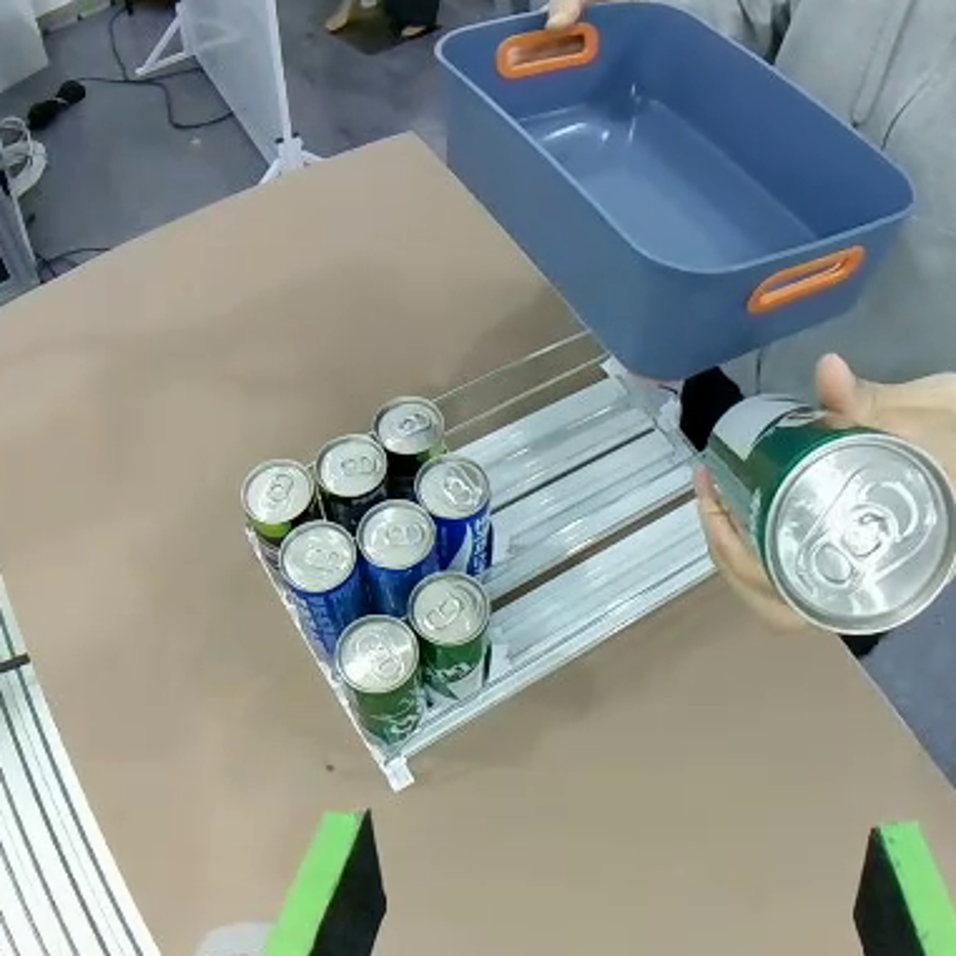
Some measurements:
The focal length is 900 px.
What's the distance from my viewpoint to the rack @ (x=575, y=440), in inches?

Approximately 31.3 inches

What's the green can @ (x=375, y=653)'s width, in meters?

Approximately 0.045 meters

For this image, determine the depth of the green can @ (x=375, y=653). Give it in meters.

Approximately 0.545 meters

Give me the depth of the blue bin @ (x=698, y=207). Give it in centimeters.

Approximately 57.9 centimeters

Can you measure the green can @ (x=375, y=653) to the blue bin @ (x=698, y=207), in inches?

Approximately 14.4 inches

